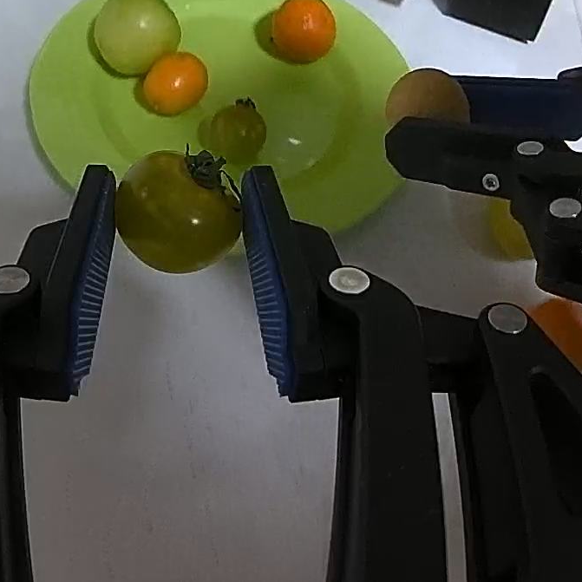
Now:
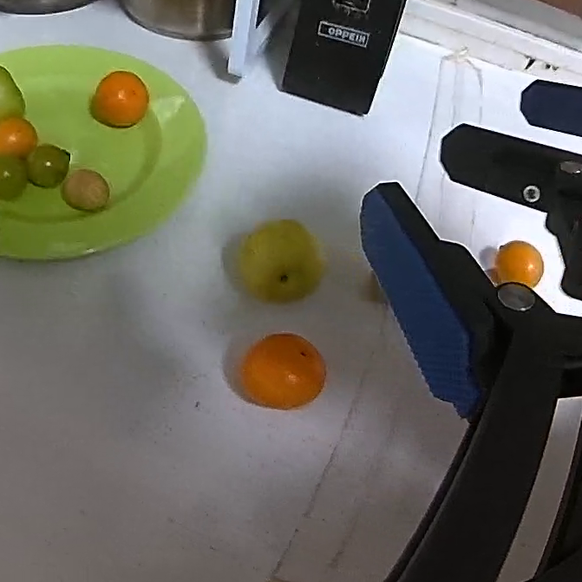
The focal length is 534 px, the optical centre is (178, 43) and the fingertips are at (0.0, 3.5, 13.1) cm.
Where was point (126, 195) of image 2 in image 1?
[338, 148]
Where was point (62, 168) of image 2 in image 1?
[246, 115]
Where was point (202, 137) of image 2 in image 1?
[404, 70]
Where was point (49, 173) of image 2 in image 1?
[227, 122]
